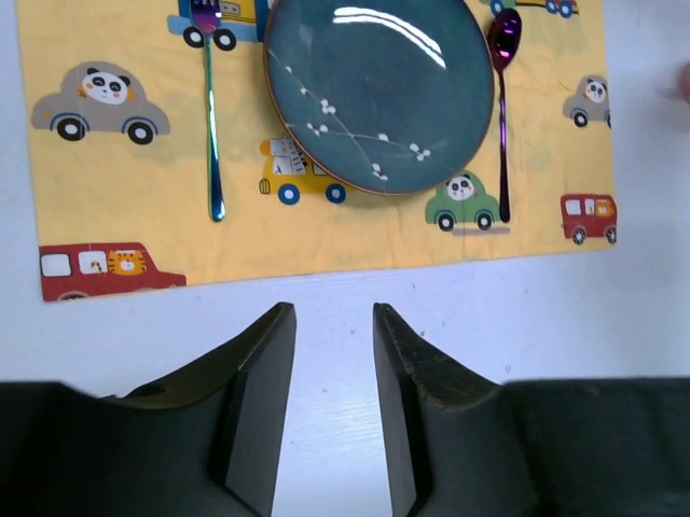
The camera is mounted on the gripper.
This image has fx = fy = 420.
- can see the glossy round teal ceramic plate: Yes.
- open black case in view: No.
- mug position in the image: Not in view.
